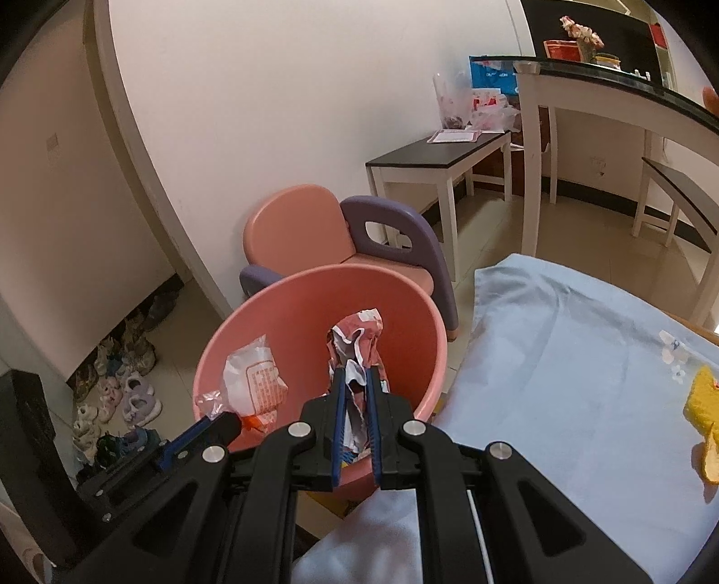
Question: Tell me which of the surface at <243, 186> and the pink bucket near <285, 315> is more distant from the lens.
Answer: the surface at <243, 186>

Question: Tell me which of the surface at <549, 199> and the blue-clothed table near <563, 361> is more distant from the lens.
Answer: the surface at <549, 199>

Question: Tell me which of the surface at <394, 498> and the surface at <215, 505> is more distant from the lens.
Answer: the surface at <394, 498>

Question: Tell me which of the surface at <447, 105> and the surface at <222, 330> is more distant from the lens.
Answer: the surface at <447, 105>

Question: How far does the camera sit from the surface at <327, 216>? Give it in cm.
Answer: 71.8 cm

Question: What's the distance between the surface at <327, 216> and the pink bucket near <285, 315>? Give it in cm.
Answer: 46.7 cm

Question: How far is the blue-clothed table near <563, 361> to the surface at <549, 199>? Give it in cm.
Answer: 163.7 cm

